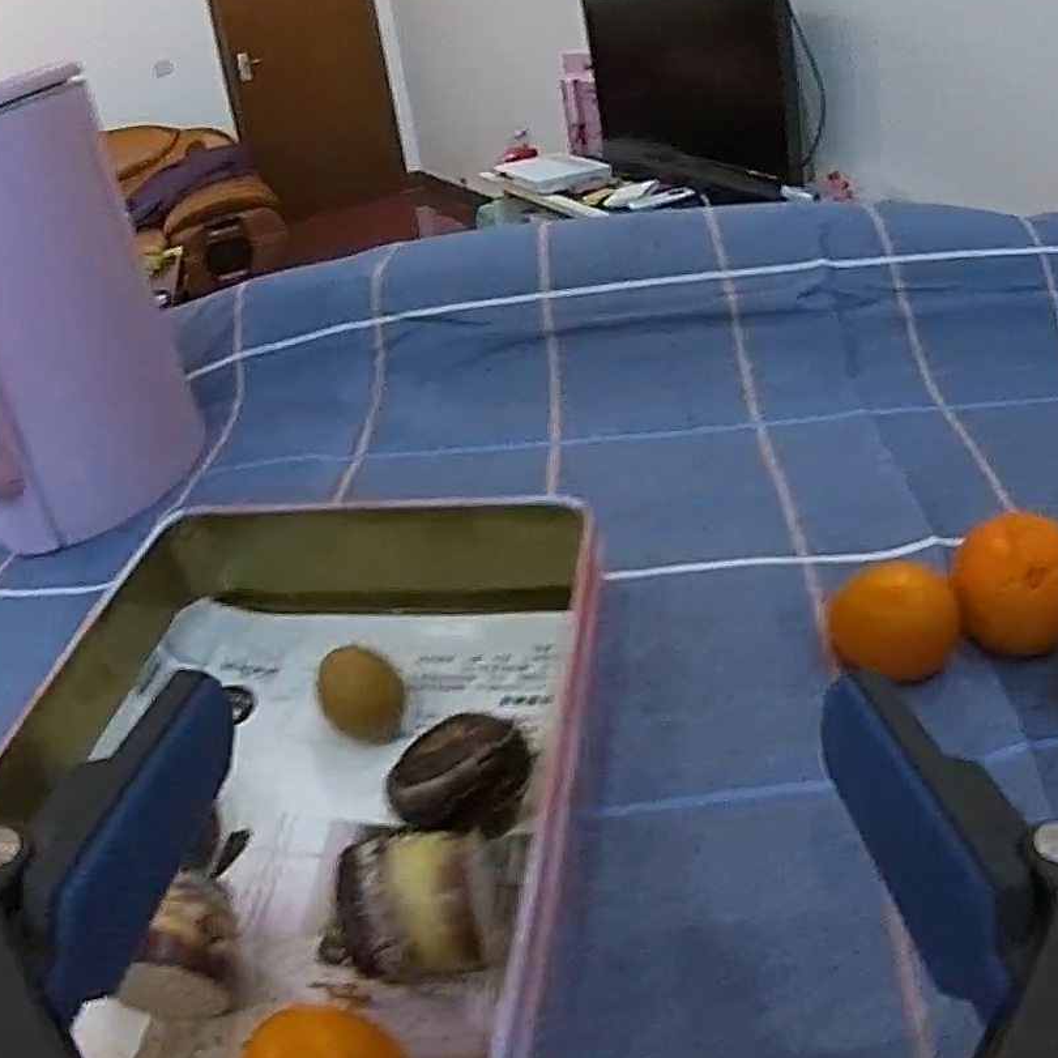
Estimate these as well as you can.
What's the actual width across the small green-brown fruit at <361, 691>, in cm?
Around 2.7 cm, I'd say.

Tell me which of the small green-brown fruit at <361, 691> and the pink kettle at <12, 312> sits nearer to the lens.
It's the small green-brown fruit.

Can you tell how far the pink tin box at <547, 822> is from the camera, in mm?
It's about 143 mm away.

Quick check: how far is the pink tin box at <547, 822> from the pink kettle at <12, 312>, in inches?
That's roughly 11.8 in.

